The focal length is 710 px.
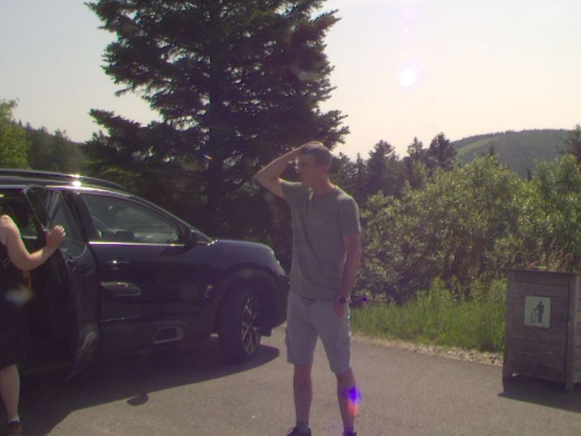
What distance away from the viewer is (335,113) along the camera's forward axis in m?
15.9

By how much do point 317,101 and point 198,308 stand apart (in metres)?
9.91

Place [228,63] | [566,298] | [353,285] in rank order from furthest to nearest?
[228,63], [566,298], [353,285]

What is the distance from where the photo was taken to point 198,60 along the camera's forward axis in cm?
1547

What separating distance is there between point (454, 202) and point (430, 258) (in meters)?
2.64

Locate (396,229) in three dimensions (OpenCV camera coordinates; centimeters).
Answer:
(332, 33, 2180)

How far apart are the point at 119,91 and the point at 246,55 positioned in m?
4.07

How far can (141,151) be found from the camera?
1580 cm

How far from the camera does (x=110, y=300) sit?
18.9 feet

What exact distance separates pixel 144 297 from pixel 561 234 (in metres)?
15.4

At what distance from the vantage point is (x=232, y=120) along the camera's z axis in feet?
47.9

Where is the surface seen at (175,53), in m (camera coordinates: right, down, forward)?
(-2.66, -3.71, 16.94)

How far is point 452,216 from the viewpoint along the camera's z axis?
20908 mm

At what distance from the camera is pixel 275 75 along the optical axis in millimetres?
17719

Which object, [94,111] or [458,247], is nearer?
[94,111]

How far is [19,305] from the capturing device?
4.55 meters

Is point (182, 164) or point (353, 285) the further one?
point (182, 164)

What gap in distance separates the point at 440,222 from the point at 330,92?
7.97m

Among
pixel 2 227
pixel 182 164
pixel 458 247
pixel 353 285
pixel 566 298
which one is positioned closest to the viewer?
pixel 353 285

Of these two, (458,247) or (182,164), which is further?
(458,247)

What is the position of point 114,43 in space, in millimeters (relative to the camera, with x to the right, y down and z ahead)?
(-4173, -4022, 17472)

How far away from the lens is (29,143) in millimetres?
20564

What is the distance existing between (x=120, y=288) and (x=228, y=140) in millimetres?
9018
